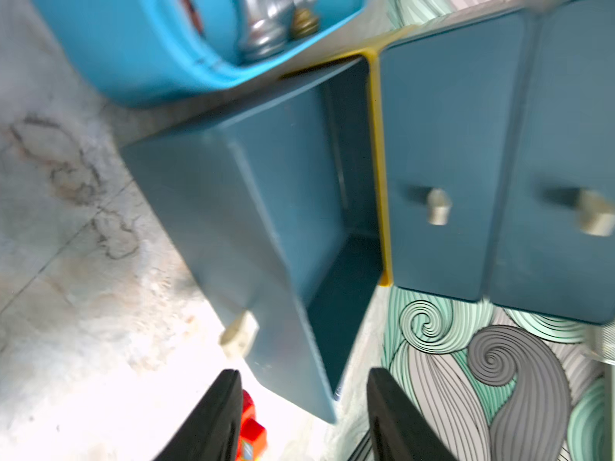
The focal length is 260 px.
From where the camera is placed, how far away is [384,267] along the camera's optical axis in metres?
0.252

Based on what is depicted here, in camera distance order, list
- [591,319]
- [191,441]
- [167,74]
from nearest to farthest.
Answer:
[191,441] < [167,74] < [591,319]

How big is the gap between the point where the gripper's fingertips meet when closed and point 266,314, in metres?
0.039

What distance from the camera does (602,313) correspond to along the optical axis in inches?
6.94

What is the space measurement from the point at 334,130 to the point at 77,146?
0.196m

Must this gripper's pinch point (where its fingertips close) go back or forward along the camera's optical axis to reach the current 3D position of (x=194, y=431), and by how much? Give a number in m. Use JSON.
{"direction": "back", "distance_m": 0.030}

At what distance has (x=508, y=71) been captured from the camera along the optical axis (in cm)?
13.2

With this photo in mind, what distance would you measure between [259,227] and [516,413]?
728mm

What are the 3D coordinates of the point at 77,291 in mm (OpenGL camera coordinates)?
(-92, -23, -101)

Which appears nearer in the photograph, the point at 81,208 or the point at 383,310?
the point at 81,208

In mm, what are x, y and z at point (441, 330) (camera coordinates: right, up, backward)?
(326, -229, -630)

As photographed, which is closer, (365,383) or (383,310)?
(365,383)

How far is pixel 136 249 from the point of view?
4.69 inches

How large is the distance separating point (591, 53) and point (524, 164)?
0.050m

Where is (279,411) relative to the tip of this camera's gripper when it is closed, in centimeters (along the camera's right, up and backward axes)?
(-2.5, -10.3, -13.9)

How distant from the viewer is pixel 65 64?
9.4cm

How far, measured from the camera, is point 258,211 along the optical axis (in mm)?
86

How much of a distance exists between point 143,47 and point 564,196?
0.692 ft

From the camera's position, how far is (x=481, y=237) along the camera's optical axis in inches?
7.28

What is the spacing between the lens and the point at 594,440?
47.8 centimetres

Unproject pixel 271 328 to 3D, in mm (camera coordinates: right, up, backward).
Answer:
(-18, -47, -131)

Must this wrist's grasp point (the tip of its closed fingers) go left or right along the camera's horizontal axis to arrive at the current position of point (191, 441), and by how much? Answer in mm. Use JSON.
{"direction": "left", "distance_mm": 27}

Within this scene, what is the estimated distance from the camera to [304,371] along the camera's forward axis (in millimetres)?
138

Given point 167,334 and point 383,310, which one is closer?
point 167,334

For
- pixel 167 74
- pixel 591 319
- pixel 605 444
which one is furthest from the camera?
pixel 605 444

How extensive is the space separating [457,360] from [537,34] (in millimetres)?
652

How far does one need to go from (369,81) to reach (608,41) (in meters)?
0.104
